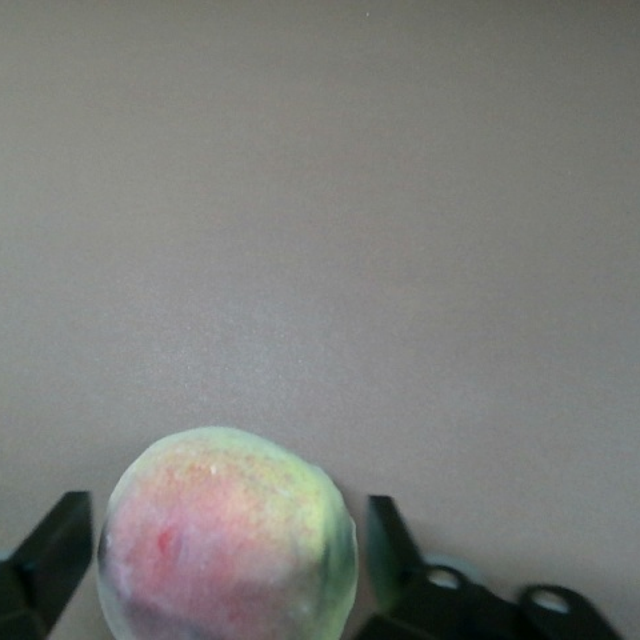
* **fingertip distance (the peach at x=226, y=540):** 3.4 cm.
